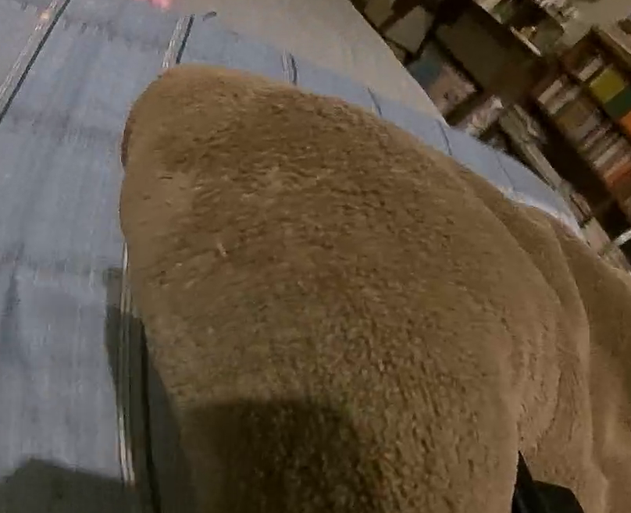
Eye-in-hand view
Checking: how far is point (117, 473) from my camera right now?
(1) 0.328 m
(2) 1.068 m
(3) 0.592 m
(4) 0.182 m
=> 4
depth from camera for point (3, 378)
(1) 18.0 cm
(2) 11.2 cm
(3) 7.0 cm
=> 1
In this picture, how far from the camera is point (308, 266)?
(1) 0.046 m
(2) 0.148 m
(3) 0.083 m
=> 3
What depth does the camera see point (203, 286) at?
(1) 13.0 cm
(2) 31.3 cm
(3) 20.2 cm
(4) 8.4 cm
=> 4
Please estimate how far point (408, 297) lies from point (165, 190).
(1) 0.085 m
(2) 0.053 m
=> 2
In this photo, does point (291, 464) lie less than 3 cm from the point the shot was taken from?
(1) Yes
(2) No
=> 2
